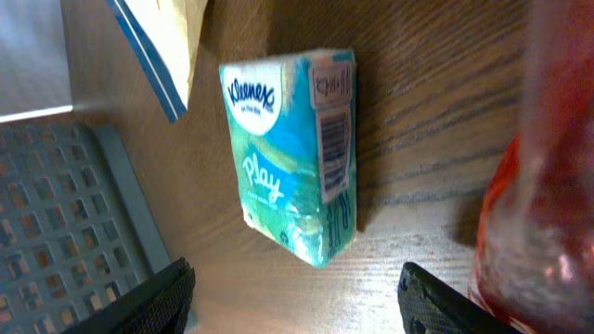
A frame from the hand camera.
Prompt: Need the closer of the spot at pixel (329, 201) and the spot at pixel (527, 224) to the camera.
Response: The spot at pixel (527, 224).

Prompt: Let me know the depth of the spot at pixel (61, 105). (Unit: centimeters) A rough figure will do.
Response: 70 centimeters.

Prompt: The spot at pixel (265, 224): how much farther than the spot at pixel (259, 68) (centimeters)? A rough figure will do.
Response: 3 centimeters.

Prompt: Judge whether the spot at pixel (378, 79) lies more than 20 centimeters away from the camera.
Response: No.

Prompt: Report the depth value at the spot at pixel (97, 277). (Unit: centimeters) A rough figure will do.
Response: 36 centimeters.

